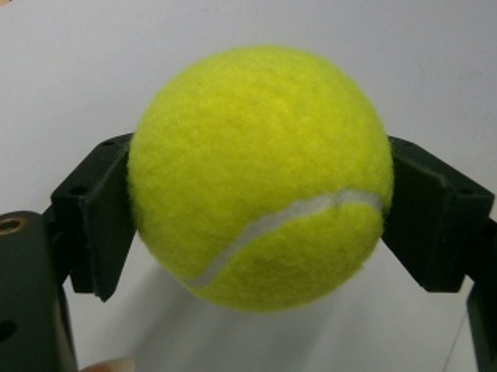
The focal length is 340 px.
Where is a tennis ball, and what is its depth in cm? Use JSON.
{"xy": [261, 177], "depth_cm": 6.6}
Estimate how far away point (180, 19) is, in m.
0.22
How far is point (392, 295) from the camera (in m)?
0.15
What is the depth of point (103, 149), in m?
0.10
